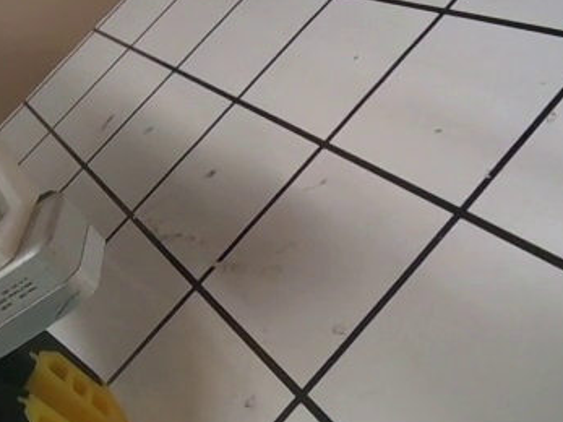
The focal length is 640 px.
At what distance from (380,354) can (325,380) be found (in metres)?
0.025

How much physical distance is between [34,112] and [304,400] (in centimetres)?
46.4

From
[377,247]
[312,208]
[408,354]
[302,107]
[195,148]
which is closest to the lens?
[408,354]

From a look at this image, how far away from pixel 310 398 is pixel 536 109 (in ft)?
0.514

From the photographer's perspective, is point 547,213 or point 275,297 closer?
point 547,213

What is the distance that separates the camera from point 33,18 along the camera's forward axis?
68.9cm

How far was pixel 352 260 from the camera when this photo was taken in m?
0.284

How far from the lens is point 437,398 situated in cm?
22.3

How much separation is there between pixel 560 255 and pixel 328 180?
0.127 meters

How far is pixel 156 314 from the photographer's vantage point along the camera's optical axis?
33.8 cm

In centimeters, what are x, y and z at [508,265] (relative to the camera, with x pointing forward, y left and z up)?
(23.9, -8.6, -2.1)

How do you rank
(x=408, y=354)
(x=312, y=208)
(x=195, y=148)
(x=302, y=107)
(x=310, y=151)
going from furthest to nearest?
(x=195, y=148), (x=302, y=107), (x=310, y=151), (x=312, y=208), (x=408, y=354)

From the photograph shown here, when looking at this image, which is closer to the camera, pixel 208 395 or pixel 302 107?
pixel 208 395

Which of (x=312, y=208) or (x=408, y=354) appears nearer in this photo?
(x=408, y=354)

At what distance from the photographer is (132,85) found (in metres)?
0.526

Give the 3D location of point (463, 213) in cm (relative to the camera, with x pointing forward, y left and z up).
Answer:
(26.6, -7.6, -0.1)

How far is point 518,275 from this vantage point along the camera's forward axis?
234 mm

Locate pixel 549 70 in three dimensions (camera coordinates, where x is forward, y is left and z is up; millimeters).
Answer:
(286, -120, 63)

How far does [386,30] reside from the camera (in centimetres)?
37.5

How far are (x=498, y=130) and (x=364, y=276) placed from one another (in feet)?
0.288

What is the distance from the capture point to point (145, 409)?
301mm

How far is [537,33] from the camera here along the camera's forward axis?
0.997 feet

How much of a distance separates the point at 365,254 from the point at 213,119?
0.593ft
